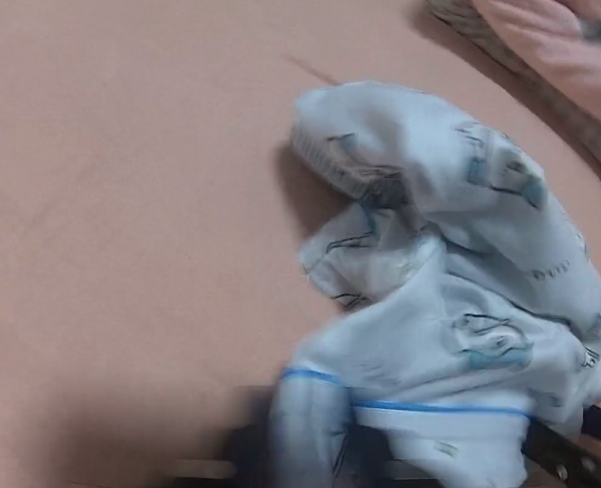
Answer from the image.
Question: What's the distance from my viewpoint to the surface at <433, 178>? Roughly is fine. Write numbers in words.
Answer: twelve centimetres

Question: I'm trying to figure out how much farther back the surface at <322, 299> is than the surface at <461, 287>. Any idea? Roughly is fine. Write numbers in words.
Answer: four centimetres

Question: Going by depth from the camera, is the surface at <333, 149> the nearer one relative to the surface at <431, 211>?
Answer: no

